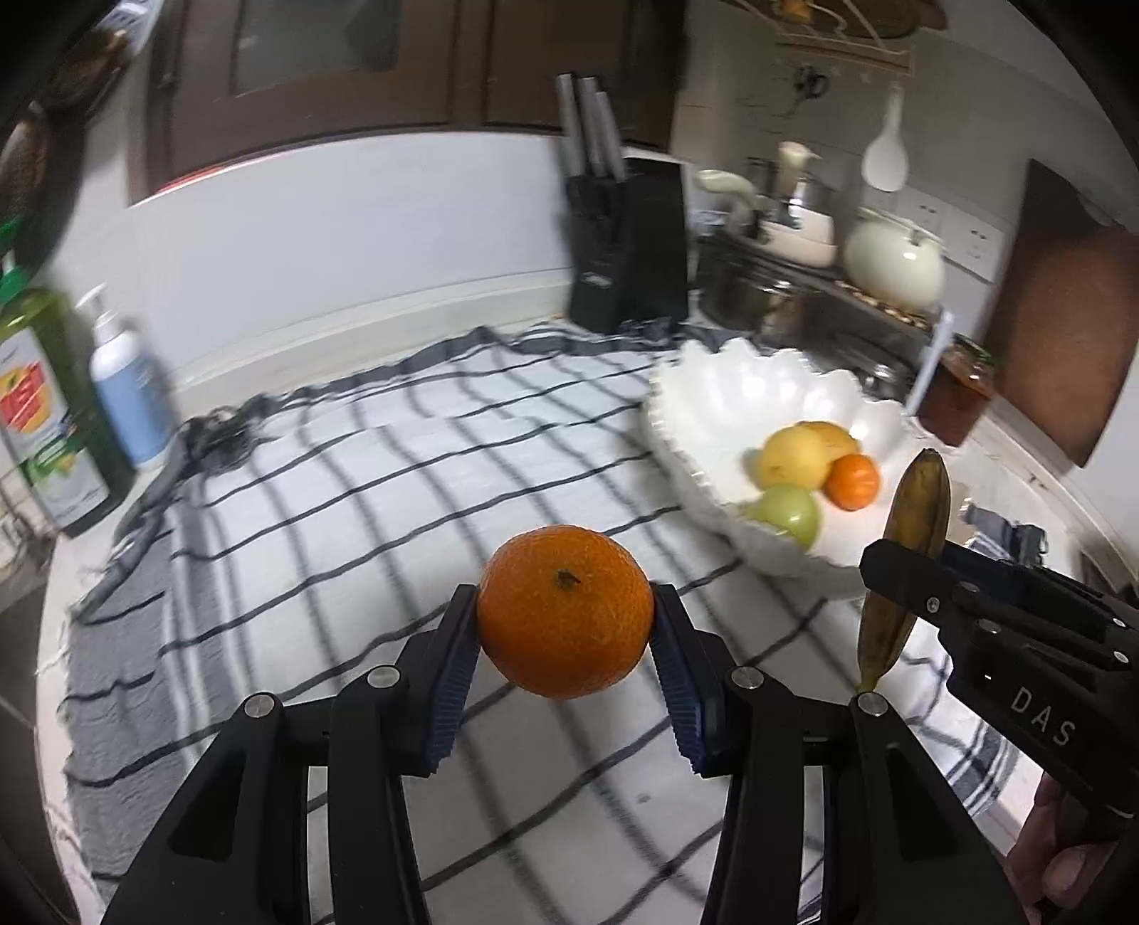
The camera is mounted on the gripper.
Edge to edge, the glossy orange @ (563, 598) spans 4.4 cm.
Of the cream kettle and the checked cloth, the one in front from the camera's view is the checked cloth.
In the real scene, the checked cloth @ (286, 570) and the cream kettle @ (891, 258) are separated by 72.1 cm, point to point.
